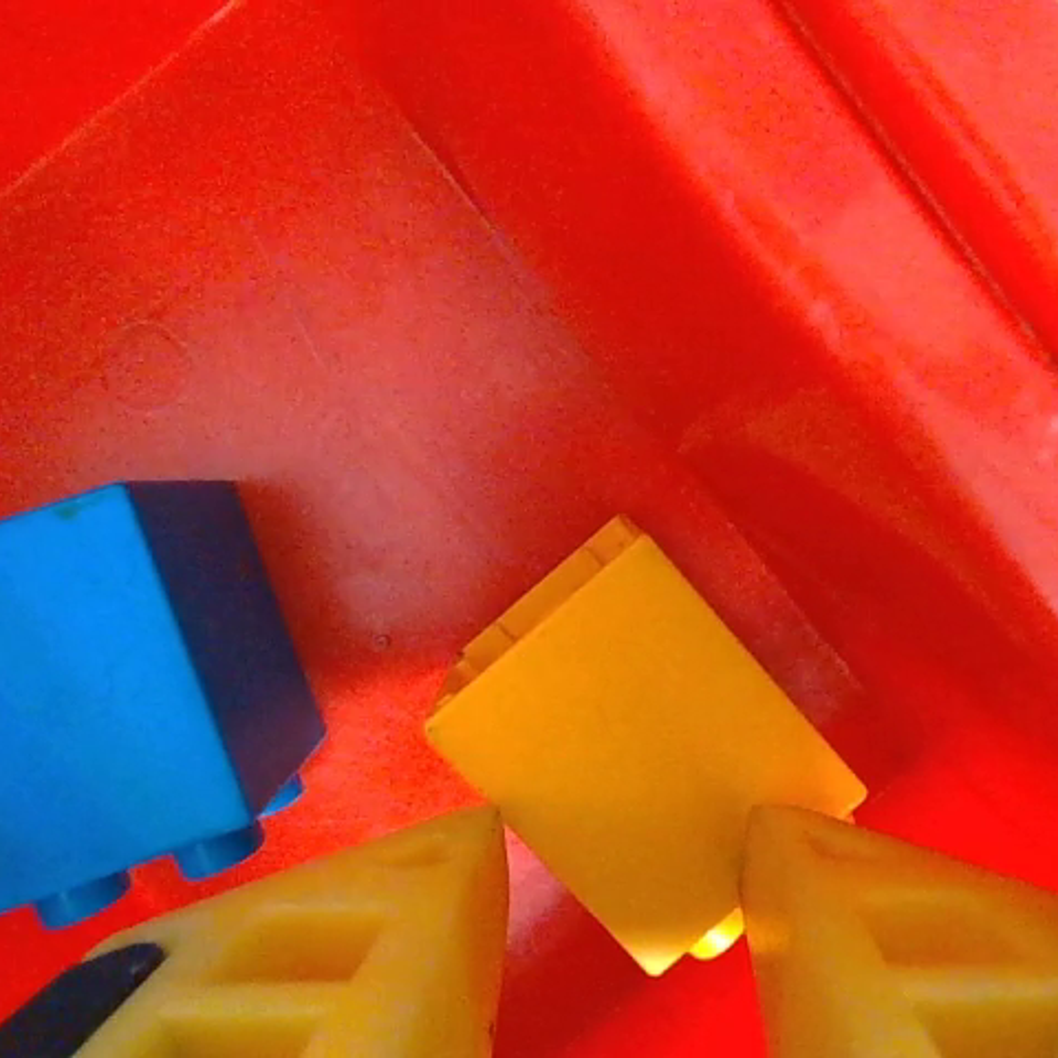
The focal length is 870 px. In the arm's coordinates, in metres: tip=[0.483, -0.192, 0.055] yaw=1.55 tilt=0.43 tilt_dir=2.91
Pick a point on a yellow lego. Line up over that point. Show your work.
Yellow lego: pixel (644, 761)
Going straight down, the gripper lands at: (626, 850)
Gap right in the image ≈ 0.002 m
Gap up in the image ≈ 0.011 m
Image right, in the arm's axes = (cos(yaw), sin(yaw)) = (cos(1.55), sin(1.55)) = (0.021, 1.000)
Image up, in the arm's axes = (-sin(yaw), cos(yaw)) = (-1.000, 0.021)
Move = gap right × image right + gap up × image up = 0.002 × (0.021, 1.000) + 0.011 × (-1.000, 0.021) = (-0.011, 0.002) m
Goal = tip + move = (0.483, -0.192) + (-0.011, 0.002) = (0.472, -0.190) m
Distance to move = √((-0.011)² + 0.002²) = 0.011 m
Already lined up (within 0.02 m)? 0.011 < 0.02, so yes
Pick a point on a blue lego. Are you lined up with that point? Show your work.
Blue lego: pixel (93, 684)
Going straight down, the gripper lands at: (626, 850)
Gap right in the image ≈ -0.054 m
Gap up in the image ≈ 0.021 m
Image right, in the arm's axes = (cos(yaw), sin(yaw)) = (cos(1.55), sin(1.55)) = (0.021, 1.000)
Image up, in the arm's axes = (-sin(yaw), cos(yaw)) = (-1.000, 0.021)
Move = gap right × image right + gap up × image up = -0.054 × (0.021, 1.000) + 0.021 × (-1.000, 0.021) = (-0.022, -0.054) m
Goal = tip + move = (0.483, -0.192) + (-0.022, -0.054) = (0.461, -0.246) m
Distance to move = √((-0.022)² + (-0.054)²) = 0.058 m
Lined up (within 0.02 m)? 0.058 ≥ 0.02, so no
